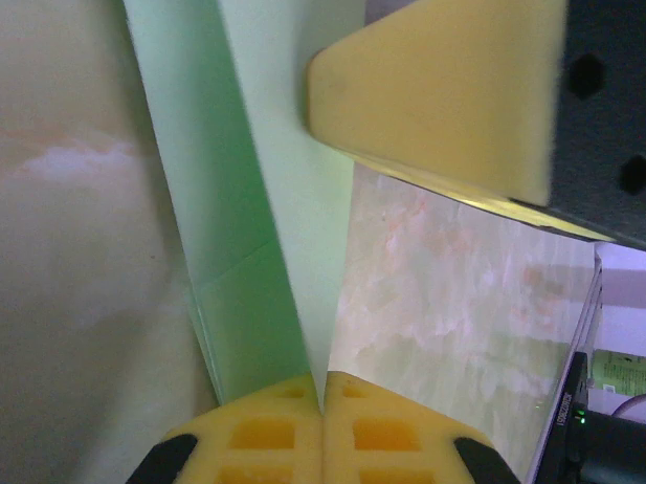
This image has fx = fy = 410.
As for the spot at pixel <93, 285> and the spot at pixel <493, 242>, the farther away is the spot at pixel <493, 242>.
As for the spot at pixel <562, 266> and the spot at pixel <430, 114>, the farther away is the spot at pixel <562, 266>.
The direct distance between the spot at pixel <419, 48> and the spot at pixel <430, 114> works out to 1 centimetre.
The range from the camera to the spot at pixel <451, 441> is 6 centimetres.
